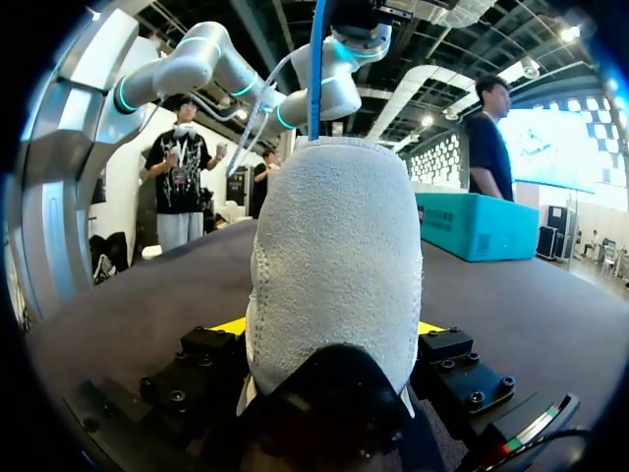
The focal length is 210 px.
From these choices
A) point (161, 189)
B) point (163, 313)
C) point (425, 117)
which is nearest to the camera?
point (163, 313)

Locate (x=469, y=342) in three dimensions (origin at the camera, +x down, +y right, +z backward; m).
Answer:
(0.044, 0.062, -0.067)

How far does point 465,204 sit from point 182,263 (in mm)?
562

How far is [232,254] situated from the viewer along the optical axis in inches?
14.34

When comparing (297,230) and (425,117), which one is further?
(425,117)

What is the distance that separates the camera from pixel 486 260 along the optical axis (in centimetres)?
35.5

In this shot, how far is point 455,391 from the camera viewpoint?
4.2 cm

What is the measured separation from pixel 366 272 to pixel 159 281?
0.955 feet

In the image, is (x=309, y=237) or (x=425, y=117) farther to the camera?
(x=425, y=117)

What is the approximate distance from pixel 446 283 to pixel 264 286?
27.7cm

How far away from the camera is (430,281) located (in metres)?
0.269

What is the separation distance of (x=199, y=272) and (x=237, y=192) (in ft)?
14.500

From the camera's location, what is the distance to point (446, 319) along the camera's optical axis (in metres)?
0.173

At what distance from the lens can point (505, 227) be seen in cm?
34.1

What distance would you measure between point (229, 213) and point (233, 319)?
414.2 cm

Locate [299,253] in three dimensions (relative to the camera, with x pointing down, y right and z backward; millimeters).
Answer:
(4, -9, -65)

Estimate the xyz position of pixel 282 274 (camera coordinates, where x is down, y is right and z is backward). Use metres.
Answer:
(0.011, -0.015, -0.065)

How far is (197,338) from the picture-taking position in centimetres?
6.9

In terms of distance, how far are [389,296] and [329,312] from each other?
0.020 m

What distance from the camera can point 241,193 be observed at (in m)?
4.124

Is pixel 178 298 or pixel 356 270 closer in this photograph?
pixel 356 270

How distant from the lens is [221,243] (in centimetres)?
44.0

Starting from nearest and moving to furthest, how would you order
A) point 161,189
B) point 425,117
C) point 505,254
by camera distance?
point 505,254 < point 161,189 < point 425,117
